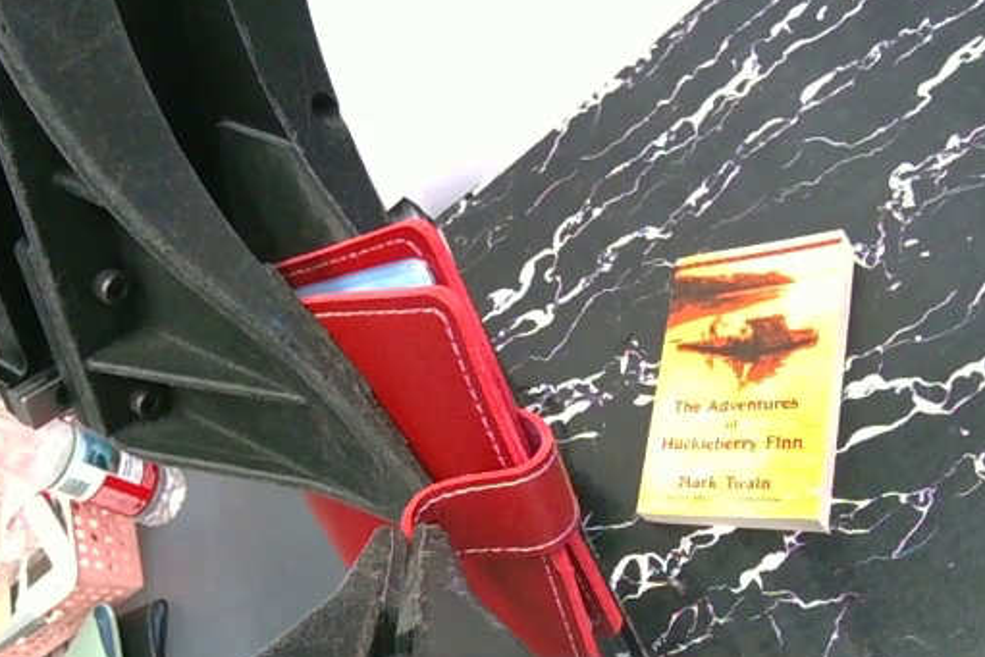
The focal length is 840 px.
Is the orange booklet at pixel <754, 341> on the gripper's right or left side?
right
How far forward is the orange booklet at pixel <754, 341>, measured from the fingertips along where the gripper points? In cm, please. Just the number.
28.2
